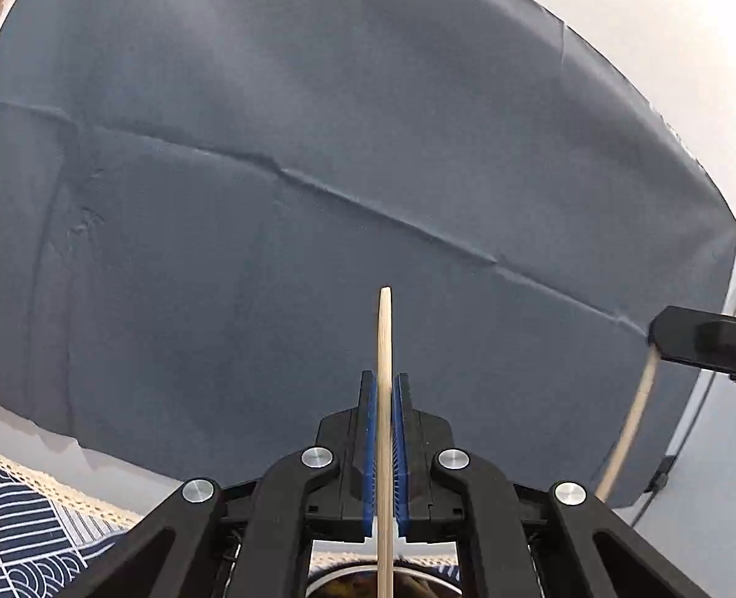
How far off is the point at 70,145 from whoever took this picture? 228 mm
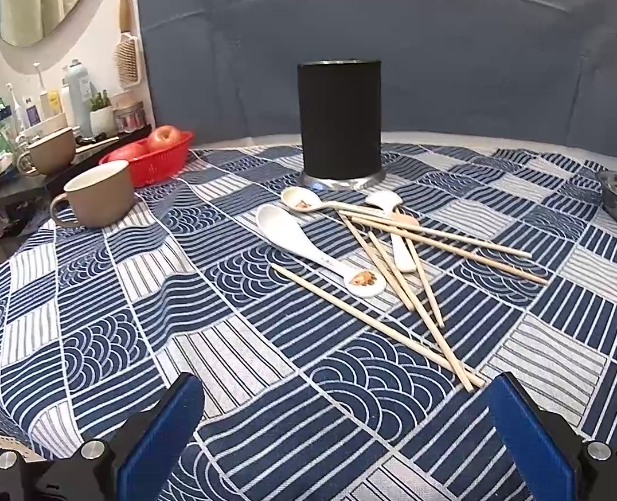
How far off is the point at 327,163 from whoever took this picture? 431 mm
